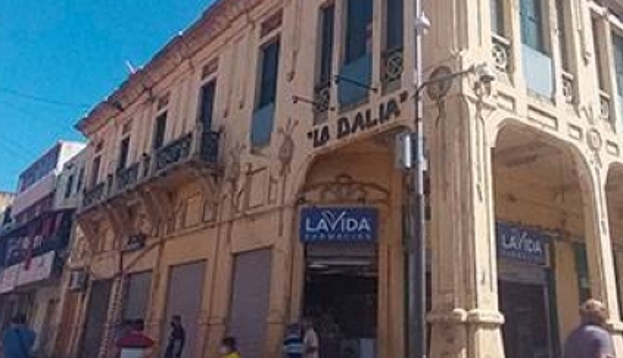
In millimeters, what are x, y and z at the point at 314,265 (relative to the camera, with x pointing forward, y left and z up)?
(13349, -142, -1915)

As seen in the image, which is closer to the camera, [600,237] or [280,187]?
[600,237]

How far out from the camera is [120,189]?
70.3ft

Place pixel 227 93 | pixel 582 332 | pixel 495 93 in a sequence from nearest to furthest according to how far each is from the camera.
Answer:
pixel 582 332
pixel 495 93
pixel 227 93

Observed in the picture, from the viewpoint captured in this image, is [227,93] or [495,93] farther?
[227,93]

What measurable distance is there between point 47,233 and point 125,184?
13051 millimetres

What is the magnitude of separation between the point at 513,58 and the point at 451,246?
14.0 ft

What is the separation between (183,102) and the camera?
20557mm

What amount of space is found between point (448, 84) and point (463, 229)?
255 centimetres

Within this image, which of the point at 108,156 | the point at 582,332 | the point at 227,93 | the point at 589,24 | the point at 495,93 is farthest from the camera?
the point at 108,156

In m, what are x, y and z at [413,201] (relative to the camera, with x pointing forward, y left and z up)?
(8.59, -1.55, -0.31)

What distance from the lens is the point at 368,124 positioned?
1149cm

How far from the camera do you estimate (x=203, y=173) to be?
16741 mm

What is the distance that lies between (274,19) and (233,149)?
12.5 feet

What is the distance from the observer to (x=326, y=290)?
45.6 feet

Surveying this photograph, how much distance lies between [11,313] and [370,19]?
3324 cm

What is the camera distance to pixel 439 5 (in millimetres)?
10681

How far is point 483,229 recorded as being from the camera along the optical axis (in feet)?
30.5

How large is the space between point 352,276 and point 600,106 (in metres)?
7.03

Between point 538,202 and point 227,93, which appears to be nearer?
point 538,202

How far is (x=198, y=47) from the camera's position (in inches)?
793

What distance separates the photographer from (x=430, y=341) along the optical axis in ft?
30.9

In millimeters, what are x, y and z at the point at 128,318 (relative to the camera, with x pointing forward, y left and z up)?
(20897, 5973, -4617)
